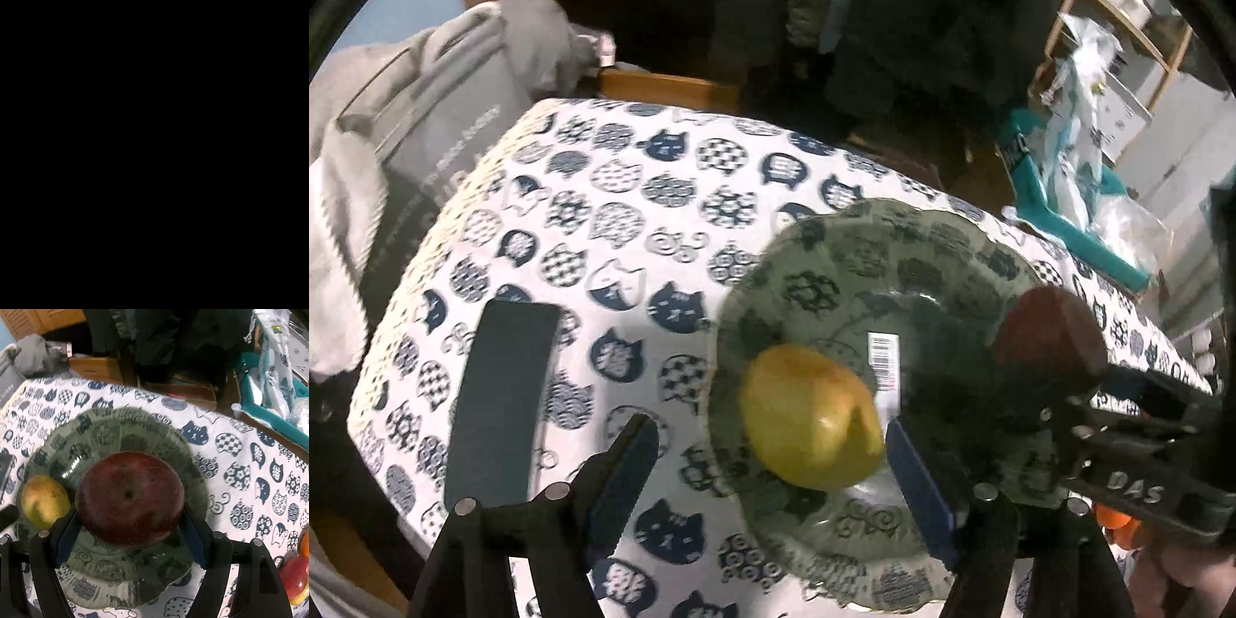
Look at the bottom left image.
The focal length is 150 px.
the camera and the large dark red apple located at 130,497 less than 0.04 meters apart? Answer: No
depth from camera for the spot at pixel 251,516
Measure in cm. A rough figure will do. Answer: 16 centimeters
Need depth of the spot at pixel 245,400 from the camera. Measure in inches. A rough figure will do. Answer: 11 inches
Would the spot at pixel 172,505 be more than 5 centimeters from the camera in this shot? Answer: Yes
